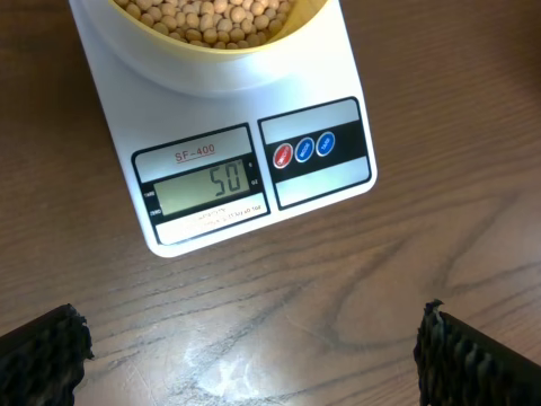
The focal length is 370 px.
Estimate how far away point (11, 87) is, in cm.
19.7
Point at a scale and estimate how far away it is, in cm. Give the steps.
Location: (244, 153)
Edge pixels: (111, 132), (352, 56)
Apparent size = sqrt((352 - 111)**2 + (132 - 56)**2) = 253 px
Real size ~ 15.0 cm
Depth = focal length * real size / apparent size = 370 * 15.0 / 253 = 21.9 cm
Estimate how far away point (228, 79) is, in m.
0.19
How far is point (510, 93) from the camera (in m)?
0.29
